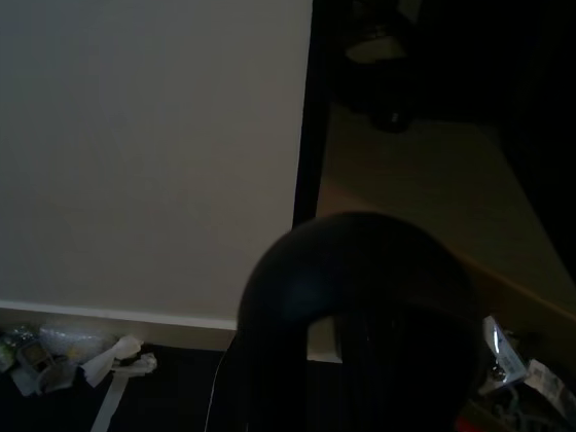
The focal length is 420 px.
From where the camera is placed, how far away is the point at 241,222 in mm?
568

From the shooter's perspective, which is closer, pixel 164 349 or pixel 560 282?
pixel 164 349

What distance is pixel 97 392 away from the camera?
688 mm

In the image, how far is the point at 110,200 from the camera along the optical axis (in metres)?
0.555

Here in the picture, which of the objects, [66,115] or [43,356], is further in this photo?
[43,356]

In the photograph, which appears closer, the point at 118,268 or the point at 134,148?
the point at 134,148

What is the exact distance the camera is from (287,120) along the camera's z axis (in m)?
0.468

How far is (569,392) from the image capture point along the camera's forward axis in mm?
658

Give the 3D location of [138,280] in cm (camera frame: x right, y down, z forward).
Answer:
(-23.8, 10.2, 65.9)

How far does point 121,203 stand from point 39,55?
0.202 metres

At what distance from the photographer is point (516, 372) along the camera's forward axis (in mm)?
644

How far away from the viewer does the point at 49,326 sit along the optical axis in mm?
730

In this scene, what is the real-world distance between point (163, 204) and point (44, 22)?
0.799 ft

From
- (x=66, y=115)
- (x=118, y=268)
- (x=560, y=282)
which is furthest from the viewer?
(x=560, y=282)

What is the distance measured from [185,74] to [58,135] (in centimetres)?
18.6

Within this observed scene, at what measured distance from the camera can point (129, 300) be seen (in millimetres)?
695

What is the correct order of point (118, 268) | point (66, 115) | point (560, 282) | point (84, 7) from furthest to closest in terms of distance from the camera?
point (560, 282), point (118, 268), point (66, 115), point (84, 7)

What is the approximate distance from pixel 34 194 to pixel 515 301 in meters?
0.784

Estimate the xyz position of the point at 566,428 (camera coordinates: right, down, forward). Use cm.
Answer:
(42.1, 32.2, 64.8)

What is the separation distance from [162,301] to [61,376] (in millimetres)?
210

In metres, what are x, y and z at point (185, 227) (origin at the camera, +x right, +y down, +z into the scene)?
(-0.143, 0.016, 0.581)

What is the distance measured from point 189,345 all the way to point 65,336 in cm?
21.6

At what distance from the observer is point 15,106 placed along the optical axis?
1.552 feet
